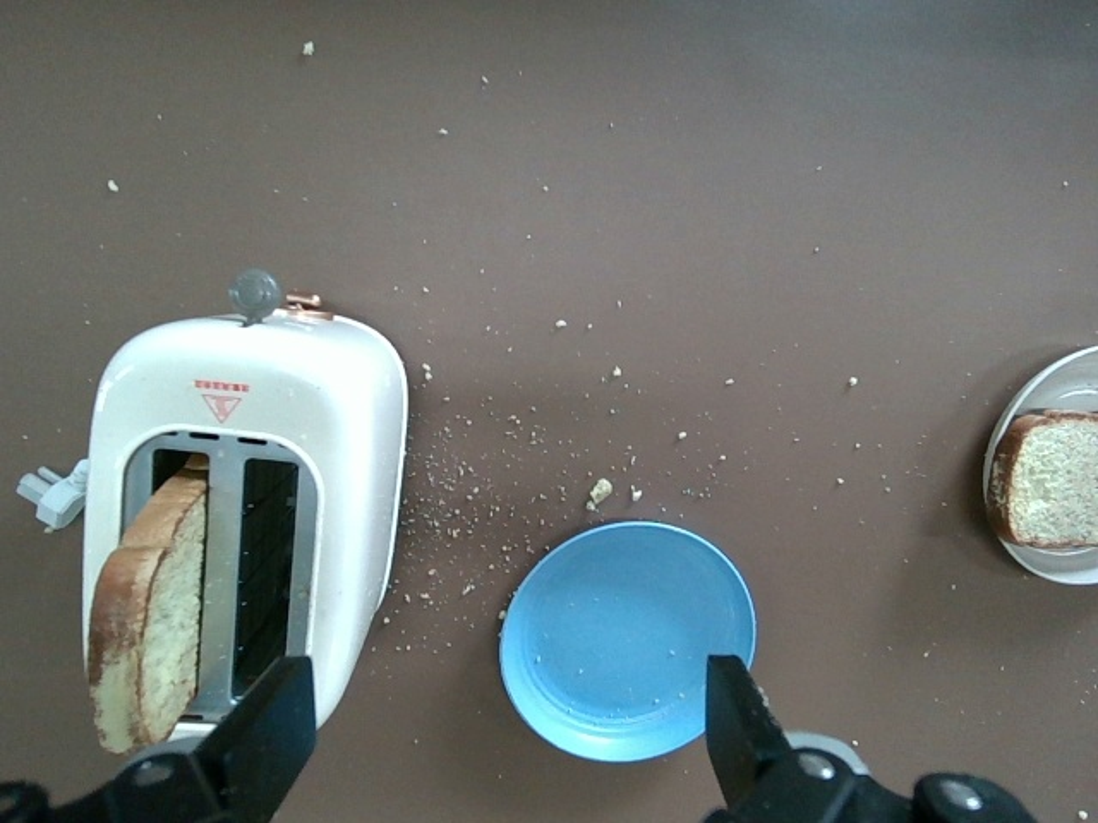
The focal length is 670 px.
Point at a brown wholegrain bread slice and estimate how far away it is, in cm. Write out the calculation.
Position in the image: (146, 607)
Edges: (137, 746), (151, 498)
Span in pixels = √((151 − 137)² + (746 − 498)²) = 248 px
True span ≈ 10.1 cm
Distance = focal length × true span ÷ span in pixels = 670 × 10.1 ÷ 248 = 27.3 cm
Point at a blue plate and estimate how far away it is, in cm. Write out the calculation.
Position in the image: (615, 621)
Edges: (553, 742), (696, 537)
Span in pixels = √((696 − 553)² + (742 − 537)²) = 250 px
True span ≈ 19.5 cm
Distance = focal length × true span ÷ span in pixels = 670 × 19.5 ÷ 250 = 52.3 cm
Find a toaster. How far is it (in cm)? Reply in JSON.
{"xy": [287, 395], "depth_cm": 30.7}
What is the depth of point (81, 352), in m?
0.444
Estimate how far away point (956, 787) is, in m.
0.094
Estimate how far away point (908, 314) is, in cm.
50.7
